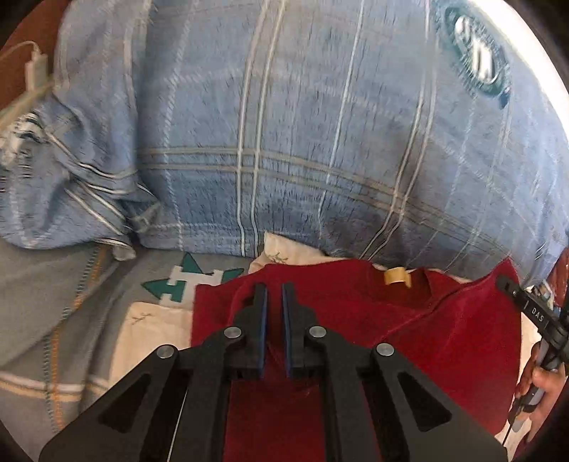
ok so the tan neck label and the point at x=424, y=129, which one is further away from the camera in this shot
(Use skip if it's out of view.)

the tan neck label

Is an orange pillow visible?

nope

